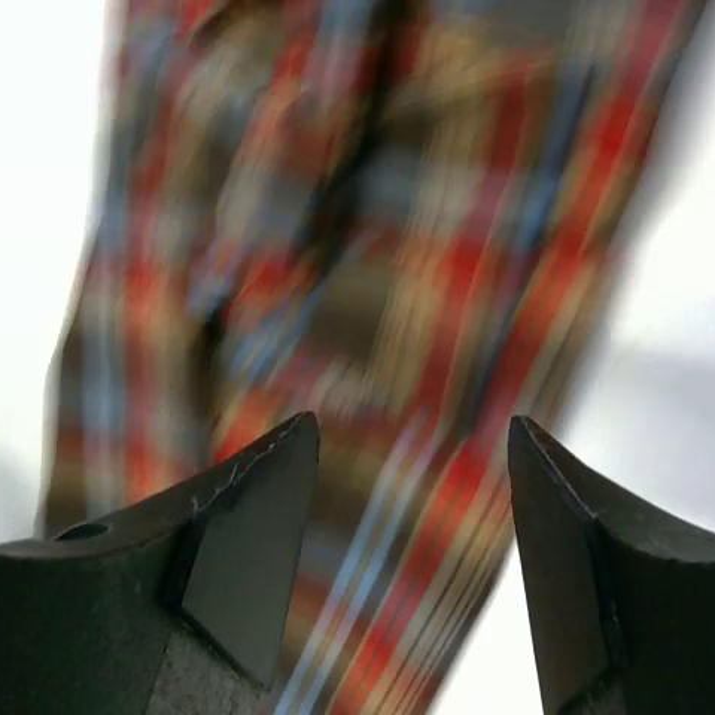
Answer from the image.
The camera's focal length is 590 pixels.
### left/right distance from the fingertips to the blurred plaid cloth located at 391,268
0.014 m to the left

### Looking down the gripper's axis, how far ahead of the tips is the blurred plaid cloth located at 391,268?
0.116 m

